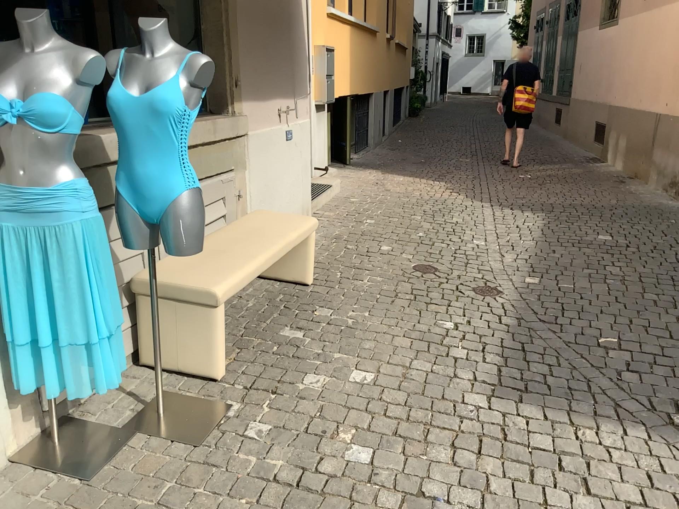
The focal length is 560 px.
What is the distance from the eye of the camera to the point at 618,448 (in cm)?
233

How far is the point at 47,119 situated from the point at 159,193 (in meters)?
0.43

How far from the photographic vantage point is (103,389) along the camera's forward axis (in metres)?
2.00

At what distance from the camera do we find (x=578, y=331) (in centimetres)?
336

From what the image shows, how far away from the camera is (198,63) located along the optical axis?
1.97 metres

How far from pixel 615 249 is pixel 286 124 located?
9.85 ft

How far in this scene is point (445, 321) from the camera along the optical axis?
343cm

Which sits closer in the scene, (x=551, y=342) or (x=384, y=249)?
(x=551, y=342)

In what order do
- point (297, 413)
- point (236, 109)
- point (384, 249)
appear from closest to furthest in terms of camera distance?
point (297, 413), point (236, 109), point (384, 249)

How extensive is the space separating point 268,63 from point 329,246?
1.51m

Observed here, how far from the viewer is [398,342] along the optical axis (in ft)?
10.3

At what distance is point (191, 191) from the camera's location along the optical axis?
6.59 ft

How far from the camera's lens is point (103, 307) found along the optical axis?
1.93 metres

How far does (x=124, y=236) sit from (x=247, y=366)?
0.93m

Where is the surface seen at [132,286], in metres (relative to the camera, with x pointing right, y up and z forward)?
(-0.93, -0.15, 2.61)

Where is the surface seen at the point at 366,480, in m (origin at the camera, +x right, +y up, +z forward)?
(0.12, -0.83, 2.08)

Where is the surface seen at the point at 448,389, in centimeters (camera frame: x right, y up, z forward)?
(55, -64, 269)

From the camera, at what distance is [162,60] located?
75.1 inches

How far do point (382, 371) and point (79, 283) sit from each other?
1.52 m

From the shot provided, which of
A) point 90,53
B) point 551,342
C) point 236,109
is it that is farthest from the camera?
point 236,109

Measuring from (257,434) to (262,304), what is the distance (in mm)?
1269

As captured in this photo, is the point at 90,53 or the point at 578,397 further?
the point at 578,397

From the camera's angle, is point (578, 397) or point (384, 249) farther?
point (384, 249)
